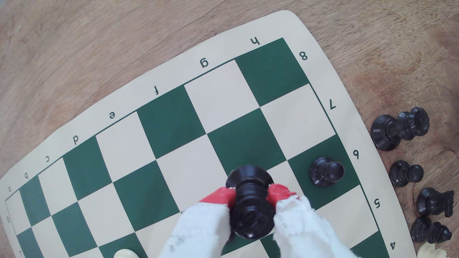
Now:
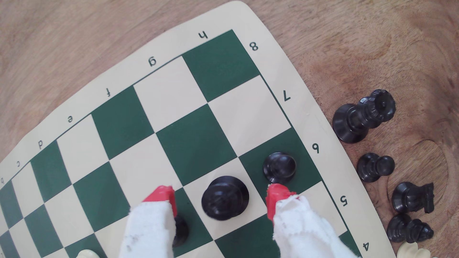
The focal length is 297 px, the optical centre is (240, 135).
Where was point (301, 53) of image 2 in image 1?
[345, 65]
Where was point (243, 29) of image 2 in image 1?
[293, 39]
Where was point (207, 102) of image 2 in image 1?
[259, 107]
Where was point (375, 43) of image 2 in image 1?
[408, 59]
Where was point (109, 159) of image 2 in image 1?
[156, 158]
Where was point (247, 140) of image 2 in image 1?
[296, 144]
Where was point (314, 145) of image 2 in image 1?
[355, 152]
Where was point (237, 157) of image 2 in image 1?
[286, 160]
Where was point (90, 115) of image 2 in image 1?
[135, 112]
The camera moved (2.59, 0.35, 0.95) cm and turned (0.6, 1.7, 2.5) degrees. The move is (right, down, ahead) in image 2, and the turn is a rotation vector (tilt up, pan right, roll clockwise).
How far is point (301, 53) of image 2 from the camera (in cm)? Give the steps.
In image 1: (345, 65)
Lens distortion: too large to triangulate
Depth ~ 18.3 cm
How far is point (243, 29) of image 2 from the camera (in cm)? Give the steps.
In image 1: (293, 39)
Lens distortion: too large to triangulate
Depth ~ 18.5 cm
